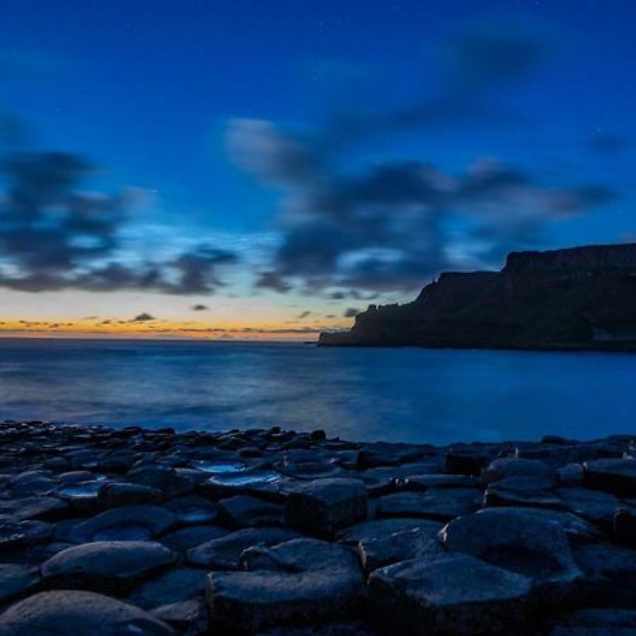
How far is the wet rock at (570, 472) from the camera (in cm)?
475.4
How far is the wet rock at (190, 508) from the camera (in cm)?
442.2
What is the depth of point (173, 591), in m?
2.77
